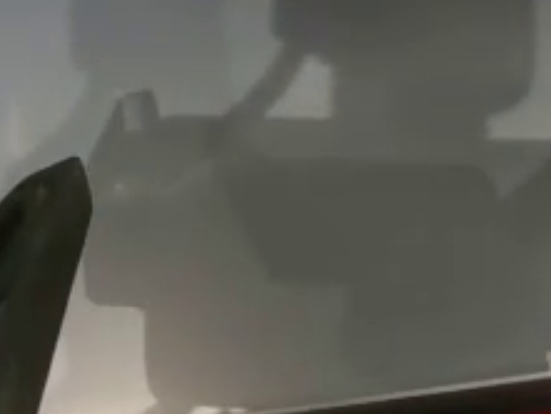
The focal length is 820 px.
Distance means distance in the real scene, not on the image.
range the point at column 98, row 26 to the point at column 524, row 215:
93 mm
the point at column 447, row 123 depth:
159 mm
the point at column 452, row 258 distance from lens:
158 mm
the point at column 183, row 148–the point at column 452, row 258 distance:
58 mm
